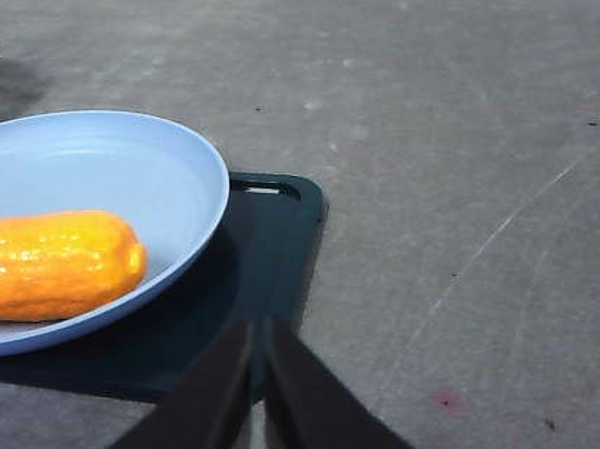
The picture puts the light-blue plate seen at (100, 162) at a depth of 0.395 m.
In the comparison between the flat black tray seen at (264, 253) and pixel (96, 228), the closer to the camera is pixel (96, 228).
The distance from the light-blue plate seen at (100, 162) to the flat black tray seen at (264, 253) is 0.133 m.
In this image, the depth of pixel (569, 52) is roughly 0.548 m.
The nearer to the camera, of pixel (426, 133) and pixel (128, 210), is pixel (128, 210).
